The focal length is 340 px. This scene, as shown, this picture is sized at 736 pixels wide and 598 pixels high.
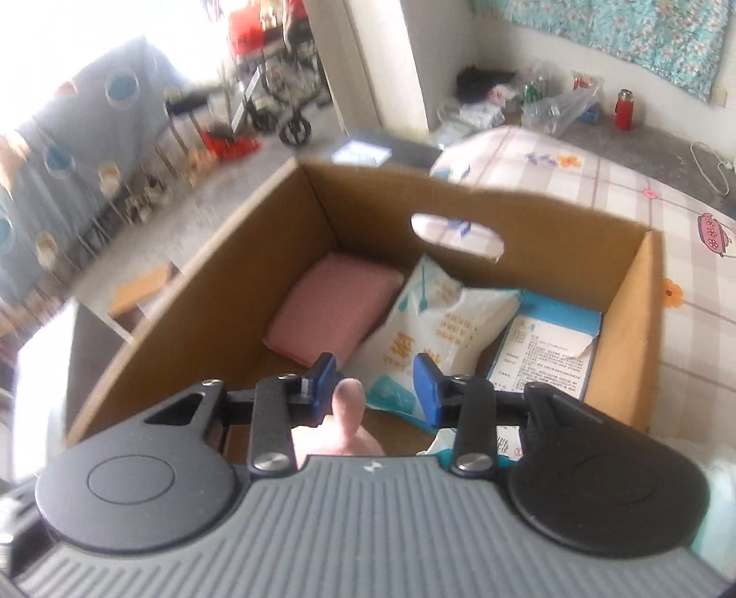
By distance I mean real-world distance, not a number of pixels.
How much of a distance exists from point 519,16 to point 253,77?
128.5 centimetres

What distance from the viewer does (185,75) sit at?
1629 millimetres

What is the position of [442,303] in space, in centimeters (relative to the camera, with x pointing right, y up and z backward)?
(5.3, -1.7, -26.0)

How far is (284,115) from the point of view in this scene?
1.57m

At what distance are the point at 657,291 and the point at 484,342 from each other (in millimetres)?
130

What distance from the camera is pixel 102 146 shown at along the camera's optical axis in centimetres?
148.0

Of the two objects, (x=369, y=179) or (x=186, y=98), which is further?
(x=186, y=98)

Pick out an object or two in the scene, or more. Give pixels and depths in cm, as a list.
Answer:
- red bottle [623, 109]: 109.7 cm

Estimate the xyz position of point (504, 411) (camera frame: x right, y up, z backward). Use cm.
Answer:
(3.5, -3.5, -8.2)

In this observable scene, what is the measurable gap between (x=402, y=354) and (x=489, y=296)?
7.9 cm

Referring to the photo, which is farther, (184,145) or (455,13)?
(184,145)

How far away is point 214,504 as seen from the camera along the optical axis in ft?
0.14

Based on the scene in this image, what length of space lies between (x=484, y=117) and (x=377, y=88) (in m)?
0.50

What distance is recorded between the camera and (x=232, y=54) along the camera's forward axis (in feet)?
4.55

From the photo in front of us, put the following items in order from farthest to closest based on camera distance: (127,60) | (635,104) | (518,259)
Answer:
(127,60) → (635,104) → (518,259)

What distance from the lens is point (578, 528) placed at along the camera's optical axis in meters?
0.04

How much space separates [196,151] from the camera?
1.81 metres

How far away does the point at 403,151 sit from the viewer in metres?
0.58
